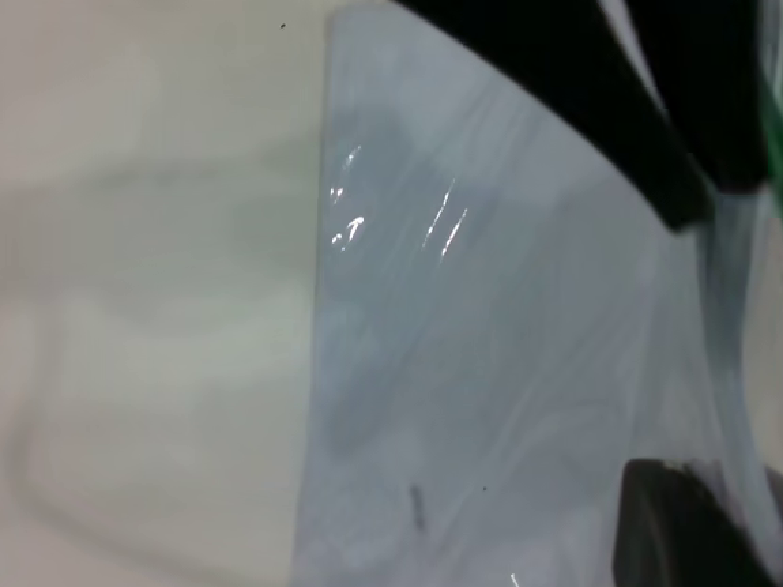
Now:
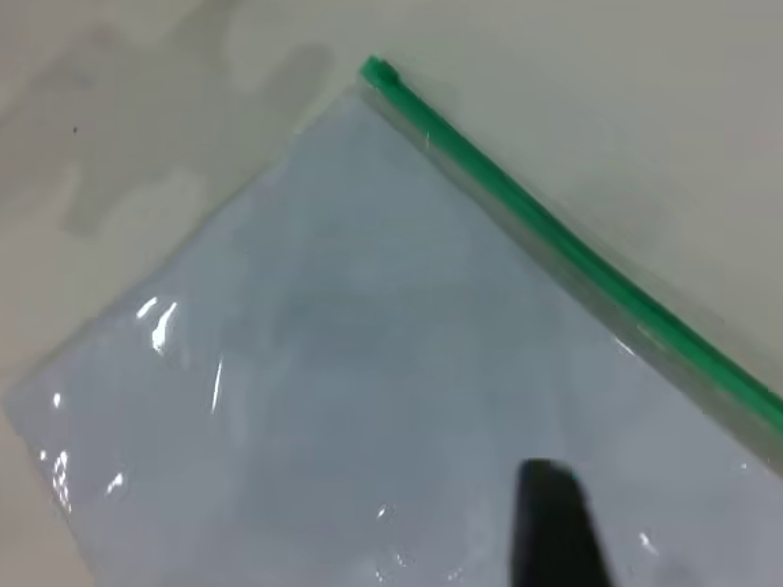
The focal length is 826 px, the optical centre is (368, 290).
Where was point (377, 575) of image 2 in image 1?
out of view
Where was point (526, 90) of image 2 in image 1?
out of view
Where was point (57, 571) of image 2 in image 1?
[157, 535]
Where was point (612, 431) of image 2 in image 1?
out of view
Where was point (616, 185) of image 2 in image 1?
out of view
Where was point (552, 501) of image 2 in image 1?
on the gripper
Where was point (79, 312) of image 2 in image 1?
[250, 250]
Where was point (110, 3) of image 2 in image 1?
out of view
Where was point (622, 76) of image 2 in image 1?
out of view
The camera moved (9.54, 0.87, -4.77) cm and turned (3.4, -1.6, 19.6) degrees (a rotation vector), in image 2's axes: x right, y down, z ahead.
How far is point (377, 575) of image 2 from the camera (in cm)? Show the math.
Match in image 1: out of view, so can't triangulate
Depth ≈ 29.0 cm
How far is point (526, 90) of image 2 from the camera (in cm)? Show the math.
Match in image 1: out of view, so can't triangulate
Depth ≈ 34.6 cm
